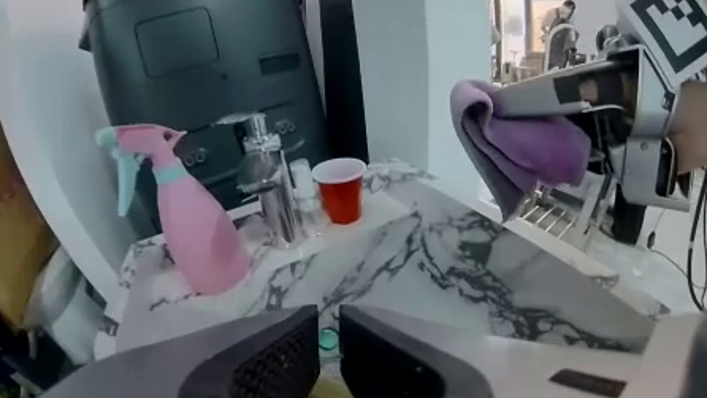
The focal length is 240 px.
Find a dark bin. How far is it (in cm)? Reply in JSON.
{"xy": [208, 46], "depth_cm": 42.7}
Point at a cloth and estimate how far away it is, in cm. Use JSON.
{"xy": [525, 137], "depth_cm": 15.3}
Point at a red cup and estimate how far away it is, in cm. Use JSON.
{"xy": [340, 187], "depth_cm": 30.2}
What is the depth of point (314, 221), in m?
0.318
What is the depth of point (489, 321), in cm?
26.9
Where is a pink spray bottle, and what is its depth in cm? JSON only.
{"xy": [197, 225], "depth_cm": 22.2}
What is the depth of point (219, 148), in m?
0.513
